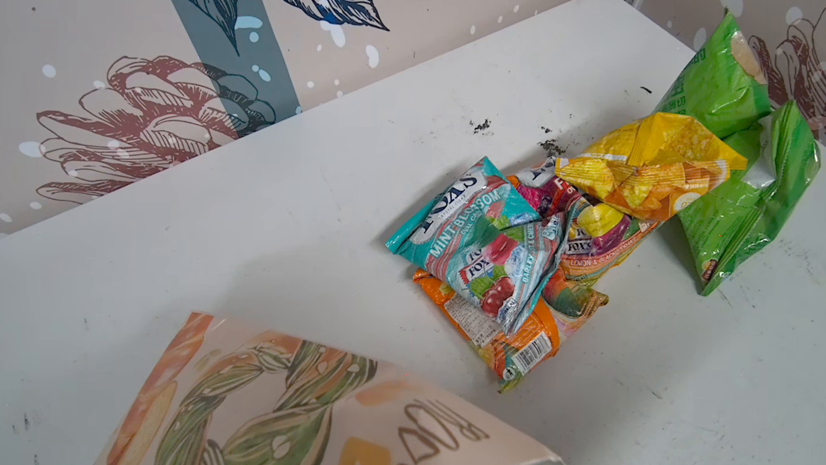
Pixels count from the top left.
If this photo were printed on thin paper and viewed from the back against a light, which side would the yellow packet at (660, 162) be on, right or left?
left
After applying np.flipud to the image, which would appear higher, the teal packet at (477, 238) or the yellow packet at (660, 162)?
the teal packet
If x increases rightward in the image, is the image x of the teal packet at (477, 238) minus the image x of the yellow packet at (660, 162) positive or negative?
negative
